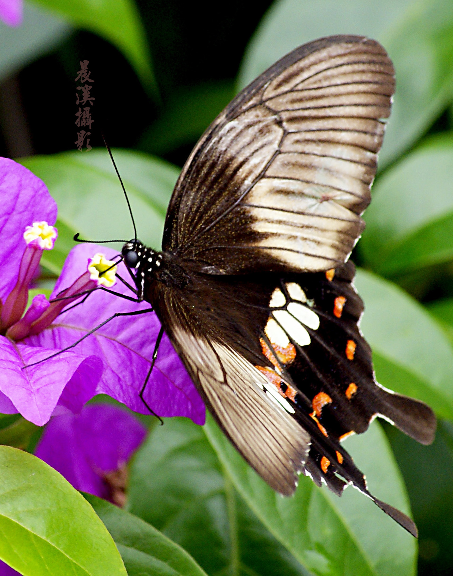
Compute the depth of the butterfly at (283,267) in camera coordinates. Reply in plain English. The camera is 164 millimeters from the butterfly at (283,267).
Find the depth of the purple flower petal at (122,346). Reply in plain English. That's 146 millimeters.
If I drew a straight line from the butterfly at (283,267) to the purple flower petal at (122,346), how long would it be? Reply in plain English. Roughly 33 millimeters.
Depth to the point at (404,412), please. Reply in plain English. It's roughly 156 millimeters from the lens.
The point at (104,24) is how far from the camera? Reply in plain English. 218 millimeters.
